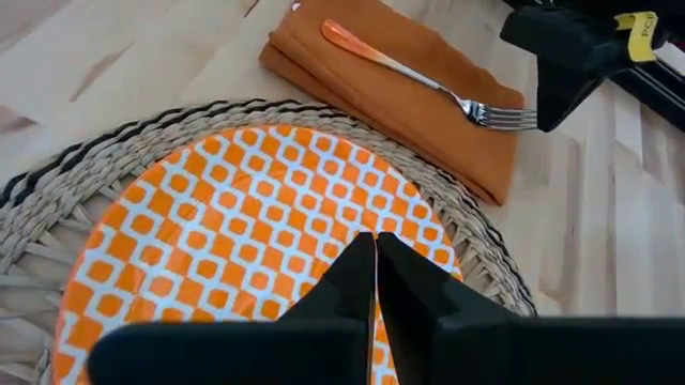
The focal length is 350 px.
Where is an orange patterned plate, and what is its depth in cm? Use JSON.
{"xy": [237, 214], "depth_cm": 20.2}
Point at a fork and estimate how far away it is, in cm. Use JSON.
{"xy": [480, 113], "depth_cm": 31.3}
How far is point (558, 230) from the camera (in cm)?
31.5
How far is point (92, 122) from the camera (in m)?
0.202
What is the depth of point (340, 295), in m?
0.066
